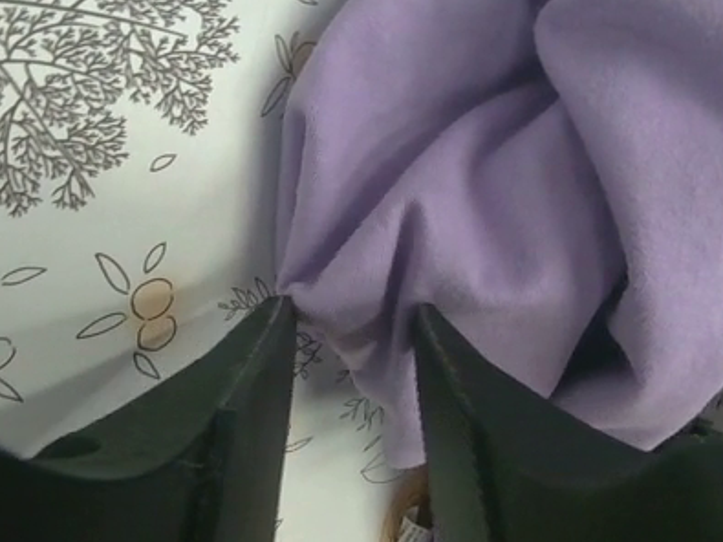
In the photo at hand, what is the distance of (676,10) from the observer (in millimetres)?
129

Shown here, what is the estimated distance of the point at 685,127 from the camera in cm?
13.5

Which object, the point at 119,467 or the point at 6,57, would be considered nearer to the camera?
the point at 119,467

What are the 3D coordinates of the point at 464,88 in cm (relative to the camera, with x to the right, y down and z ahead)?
(2.3, -4.1, 16.0)

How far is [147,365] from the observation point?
151mm

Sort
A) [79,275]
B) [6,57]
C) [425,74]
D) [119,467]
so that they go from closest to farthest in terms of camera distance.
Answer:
1. [119,467]
2. [6,57]
3. [79,275]
4. [425,74]

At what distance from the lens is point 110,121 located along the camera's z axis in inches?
5.03

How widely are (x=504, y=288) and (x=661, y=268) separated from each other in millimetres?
30

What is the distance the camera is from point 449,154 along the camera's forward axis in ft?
0.48

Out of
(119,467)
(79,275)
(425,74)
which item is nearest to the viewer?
(119,467)

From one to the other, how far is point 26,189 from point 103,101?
2.0cm

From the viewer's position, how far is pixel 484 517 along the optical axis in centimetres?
7.1

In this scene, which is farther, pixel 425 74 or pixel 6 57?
pixel 425 74

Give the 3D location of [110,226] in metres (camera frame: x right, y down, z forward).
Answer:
(-0.047, -0.009, 0.135)

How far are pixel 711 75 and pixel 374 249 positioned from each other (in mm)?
71

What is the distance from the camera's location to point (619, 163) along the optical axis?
136 millimetres

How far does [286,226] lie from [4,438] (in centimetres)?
6.8

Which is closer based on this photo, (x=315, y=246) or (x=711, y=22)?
(x=711, y=22)

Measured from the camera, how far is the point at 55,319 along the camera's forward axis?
13.3 centimetres

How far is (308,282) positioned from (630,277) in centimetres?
6.4

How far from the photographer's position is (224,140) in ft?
0.48

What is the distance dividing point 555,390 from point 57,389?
106 millimetres

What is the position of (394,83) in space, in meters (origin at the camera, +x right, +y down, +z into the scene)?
(0.007, -0.040, 0.150)
